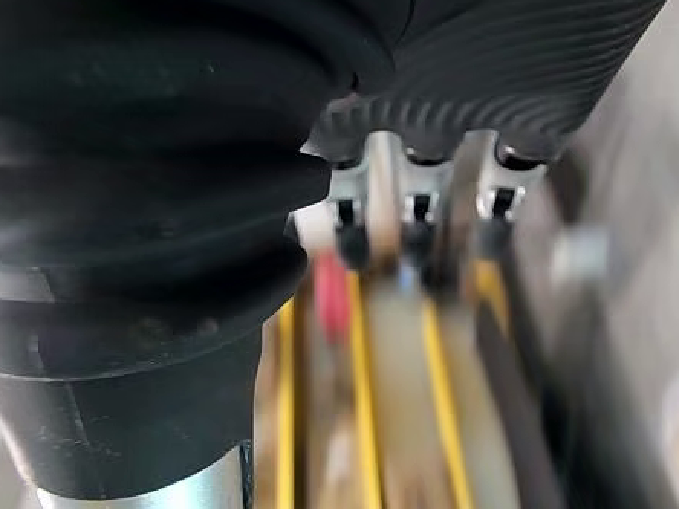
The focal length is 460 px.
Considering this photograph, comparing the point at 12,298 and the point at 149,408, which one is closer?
the point at 12,298

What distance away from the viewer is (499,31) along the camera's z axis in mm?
59

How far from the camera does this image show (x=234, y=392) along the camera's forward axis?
0.081 metres

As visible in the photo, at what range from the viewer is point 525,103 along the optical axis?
77 mm

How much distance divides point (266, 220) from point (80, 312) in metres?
0.028

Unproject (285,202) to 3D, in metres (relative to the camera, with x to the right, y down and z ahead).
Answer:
(-0.007, -0.007, 0.065)

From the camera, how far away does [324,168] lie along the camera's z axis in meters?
0.069

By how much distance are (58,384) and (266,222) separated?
36mm

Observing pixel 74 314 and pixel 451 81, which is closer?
pixel 74 314

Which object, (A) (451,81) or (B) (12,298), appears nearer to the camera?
(B) (12,298)

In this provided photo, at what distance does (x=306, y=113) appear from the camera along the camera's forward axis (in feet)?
0.213

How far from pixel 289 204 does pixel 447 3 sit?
0.030 m

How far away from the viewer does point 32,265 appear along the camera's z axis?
4.6cm

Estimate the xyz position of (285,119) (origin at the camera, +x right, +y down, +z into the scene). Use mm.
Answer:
(-7, -17, 62)

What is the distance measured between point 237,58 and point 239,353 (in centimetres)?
4.8

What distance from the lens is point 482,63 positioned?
68 millimetres

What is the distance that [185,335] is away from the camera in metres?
0.062

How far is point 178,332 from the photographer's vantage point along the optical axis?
2.45 inches

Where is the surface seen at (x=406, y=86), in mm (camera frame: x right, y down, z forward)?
(11, -28, 82)
